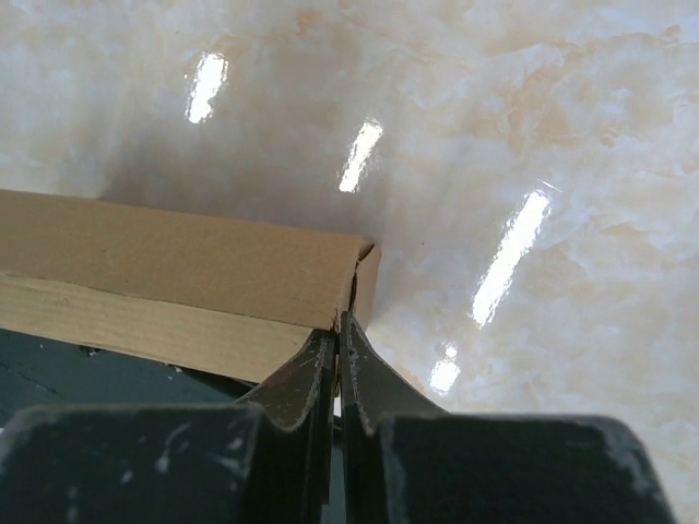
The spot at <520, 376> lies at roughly 25.1 centimeters from the camera.
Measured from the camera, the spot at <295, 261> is 15.2 centimeters away.
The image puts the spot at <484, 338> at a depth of 24.9 centimeters.
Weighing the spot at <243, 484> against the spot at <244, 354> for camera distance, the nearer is the spot at <243, 484>.
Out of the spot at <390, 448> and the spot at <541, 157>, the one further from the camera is the spot at <541, 157>.
